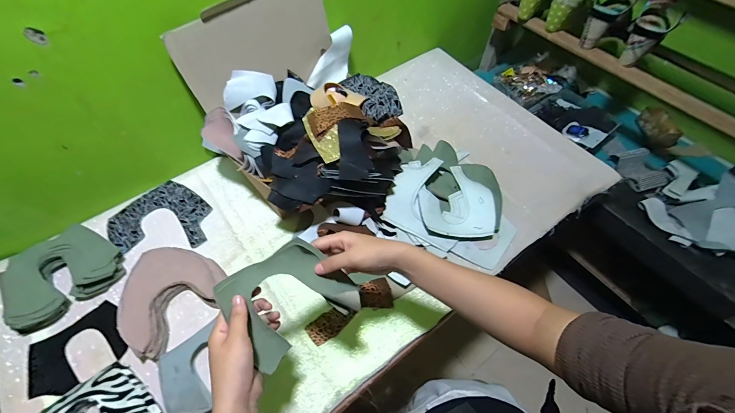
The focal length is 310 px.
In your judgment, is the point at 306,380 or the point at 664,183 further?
the point at 664,183

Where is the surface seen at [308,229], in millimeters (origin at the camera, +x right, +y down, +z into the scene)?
(-119, 47, 627)

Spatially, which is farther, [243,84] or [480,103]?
[480,103]

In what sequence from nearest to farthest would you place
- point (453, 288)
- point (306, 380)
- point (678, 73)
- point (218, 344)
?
point (218, 344) → point (453, 288) → point (306, 380) → point (678, 73)

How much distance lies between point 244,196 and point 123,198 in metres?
0.26

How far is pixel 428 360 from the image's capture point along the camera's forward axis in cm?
118.8

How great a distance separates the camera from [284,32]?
0.62 metres

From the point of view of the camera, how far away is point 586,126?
837 mm

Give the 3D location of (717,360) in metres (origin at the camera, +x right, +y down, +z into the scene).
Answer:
(0.242, 0.106, 0.213)

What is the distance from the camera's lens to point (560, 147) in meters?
0.73

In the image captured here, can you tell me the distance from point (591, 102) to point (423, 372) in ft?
3.73

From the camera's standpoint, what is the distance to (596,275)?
3.563ft

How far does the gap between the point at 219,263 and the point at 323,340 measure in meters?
0.26

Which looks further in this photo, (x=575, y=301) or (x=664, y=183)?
(x=575, y=301)

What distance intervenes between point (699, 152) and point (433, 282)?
1.06 metres

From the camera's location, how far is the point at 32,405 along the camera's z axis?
1.583ft

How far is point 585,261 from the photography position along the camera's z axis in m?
1.09

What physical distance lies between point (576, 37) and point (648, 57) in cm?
22.1

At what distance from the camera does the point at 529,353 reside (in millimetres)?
362

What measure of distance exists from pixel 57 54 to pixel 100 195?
11.32 inches

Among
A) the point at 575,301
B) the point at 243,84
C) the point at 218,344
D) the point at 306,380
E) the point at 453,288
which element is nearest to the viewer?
the point at 218,344

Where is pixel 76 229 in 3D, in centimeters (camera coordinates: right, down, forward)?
(-55.6, 4.4, 59.1)

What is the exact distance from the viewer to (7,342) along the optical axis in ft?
1.69
